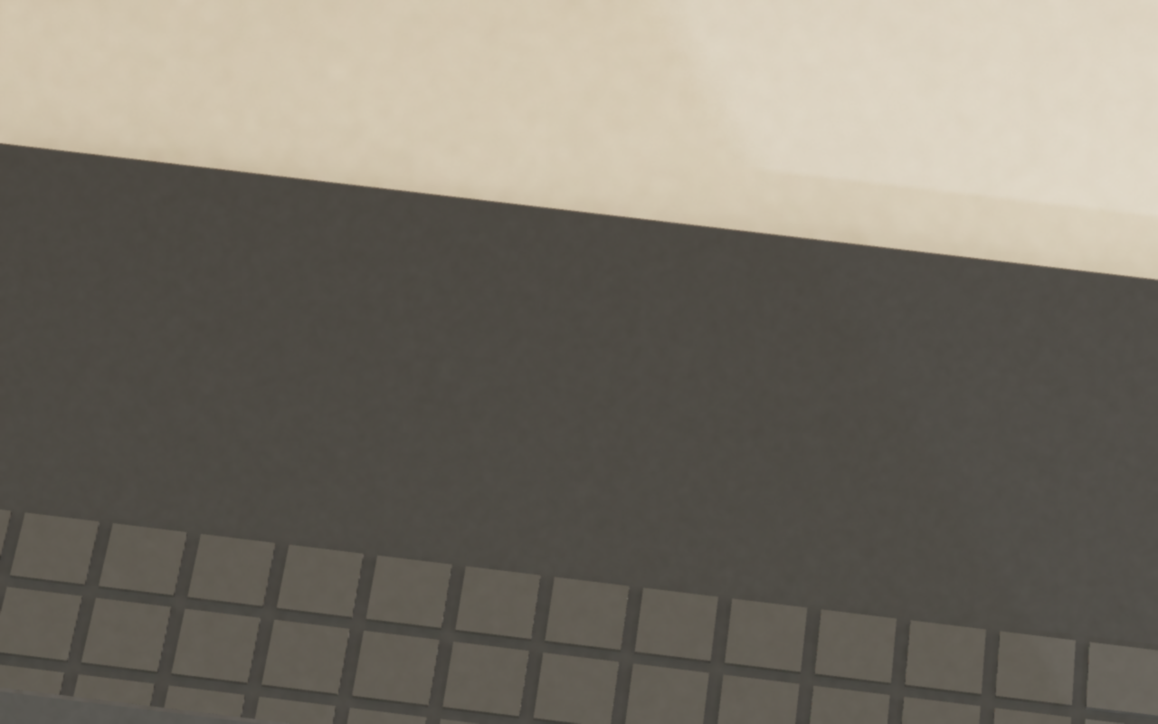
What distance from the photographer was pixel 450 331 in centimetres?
88.6

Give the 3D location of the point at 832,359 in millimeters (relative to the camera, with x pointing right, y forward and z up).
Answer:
(56, 885, 1)

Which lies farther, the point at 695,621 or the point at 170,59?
the point at 170,59

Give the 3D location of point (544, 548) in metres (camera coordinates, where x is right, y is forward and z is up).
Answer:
(-0.007, 0.853, -0.040)

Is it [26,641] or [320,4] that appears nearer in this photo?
[26,641]

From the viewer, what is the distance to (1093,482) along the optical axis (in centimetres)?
86.8

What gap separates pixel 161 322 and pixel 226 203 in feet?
0.119

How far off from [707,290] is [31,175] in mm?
156

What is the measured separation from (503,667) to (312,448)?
2.73 inches

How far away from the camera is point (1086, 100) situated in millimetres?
947

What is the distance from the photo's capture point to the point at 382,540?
0.853m

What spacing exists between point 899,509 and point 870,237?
0.276 ft

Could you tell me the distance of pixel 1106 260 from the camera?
0.919 m

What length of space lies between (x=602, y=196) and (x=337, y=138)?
6.4cm

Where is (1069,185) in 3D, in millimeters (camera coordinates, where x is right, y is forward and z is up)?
(115, 932, 41)

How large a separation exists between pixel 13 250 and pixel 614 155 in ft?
0.467

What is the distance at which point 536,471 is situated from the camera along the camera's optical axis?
864mm

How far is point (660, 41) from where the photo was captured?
0.953 m

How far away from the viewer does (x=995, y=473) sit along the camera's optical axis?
868mm

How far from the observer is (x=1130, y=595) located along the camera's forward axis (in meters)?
0.851
